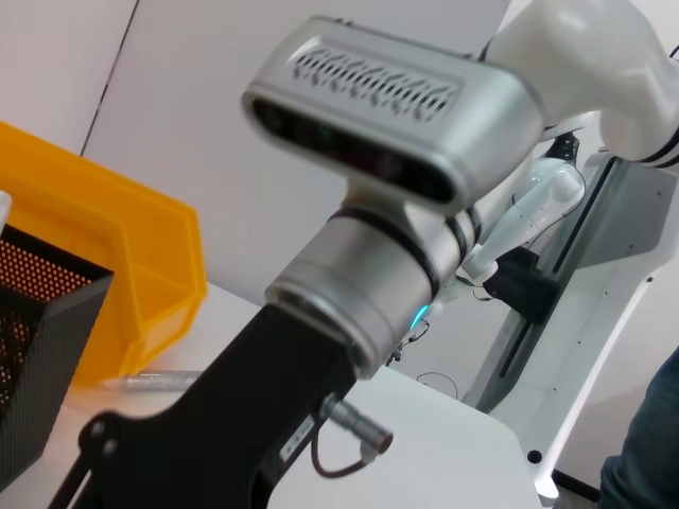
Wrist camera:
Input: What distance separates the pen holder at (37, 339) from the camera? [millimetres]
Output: The depth is 261 millimetres.
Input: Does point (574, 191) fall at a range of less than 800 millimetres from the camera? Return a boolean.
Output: False
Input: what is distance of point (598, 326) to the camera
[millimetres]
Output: It's 1888 millimetres away.
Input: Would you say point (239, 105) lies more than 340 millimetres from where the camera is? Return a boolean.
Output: True
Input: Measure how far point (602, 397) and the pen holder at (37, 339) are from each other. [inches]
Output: Approximately 110.8 inches.
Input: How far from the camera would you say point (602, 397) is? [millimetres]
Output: It's 2725 millimetres away.
